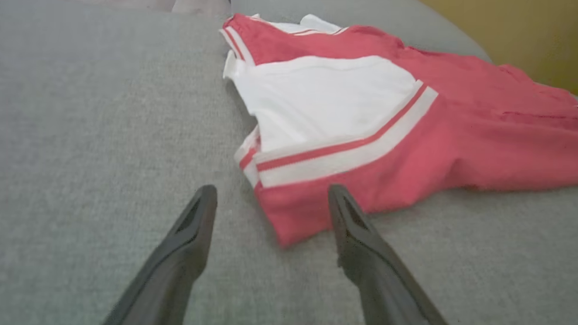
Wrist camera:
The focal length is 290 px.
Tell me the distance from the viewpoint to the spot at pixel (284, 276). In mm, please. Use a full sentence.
The estimated depth of the spot at pixel (284, 276) from the camera is 112 millimeters.

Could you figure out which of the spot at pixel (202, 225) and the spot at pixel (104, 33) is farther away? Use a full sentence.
Of the spot at pixel (202, 225) and the spot at pixel (104, 33), the one with the larger depth is the spot at pixel (104, 33).

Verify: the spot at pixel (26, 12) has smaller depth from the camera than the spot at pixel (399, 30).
yes

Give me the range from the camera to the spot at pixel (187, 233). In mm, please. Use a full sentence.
The camera sees the spot at pixel (187, 233) at a depth of 77 millimeters.

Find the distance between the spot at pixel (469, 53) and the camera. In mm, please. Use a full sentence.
The camera sees the spot at pixel (469, 53) at a depth of 620 millimeters.

